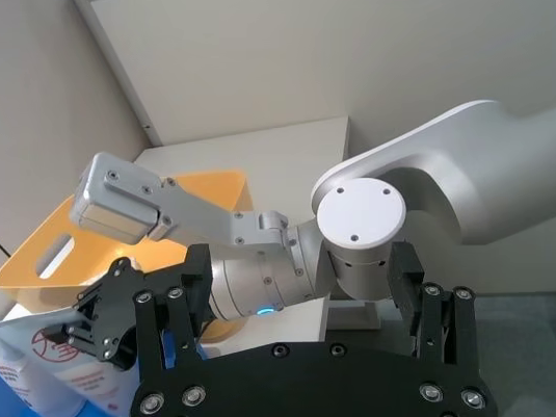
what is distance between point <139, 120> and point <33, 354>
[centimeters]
72.5 centimeters.
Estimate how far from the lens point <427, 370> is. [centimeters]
11.5 centimeters.
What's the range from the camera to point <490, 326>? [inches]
48.5 inches.
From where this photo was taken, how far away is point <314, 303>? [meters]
0.502 meters.
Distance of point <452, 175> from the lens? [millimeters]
275 millimeters.
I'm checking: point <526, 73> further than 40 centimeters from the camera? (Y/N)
Y.
